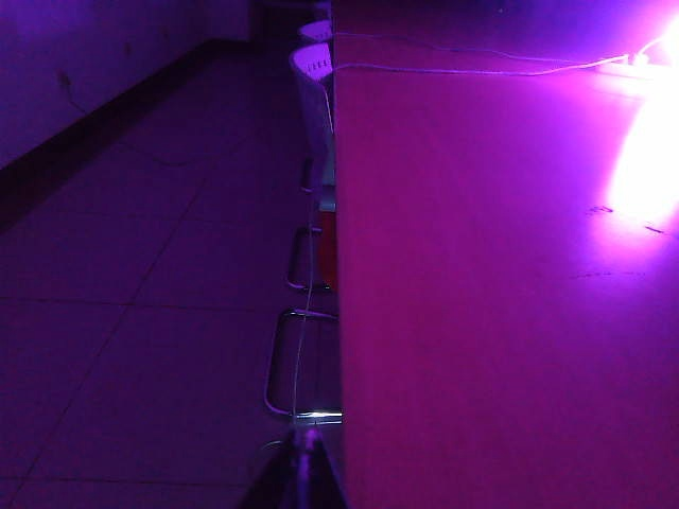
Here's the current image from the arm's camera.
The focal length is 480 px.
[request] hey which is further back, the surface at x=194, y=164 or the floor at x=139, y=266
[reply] The surface at x=194, y=164 is further.
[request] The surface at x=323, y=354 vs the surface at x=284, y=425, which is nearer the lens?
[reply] The surface at x=284, y=425 is the nearer one.
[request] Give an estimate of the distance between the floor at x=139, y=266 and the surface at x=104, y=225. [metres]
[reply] Just about 0.4m.
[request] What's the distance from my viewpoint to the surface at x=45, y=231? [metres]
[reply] The depth is 2.1m.
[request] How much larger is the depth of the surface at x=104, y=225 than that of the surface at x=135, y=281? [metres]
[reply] Close to 0.3m.
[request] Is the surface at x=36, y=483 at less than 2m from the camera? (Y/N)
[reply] Y
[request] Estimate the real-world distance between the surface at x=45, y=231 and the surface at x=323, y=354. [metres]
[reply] The distance is about 1.4m.
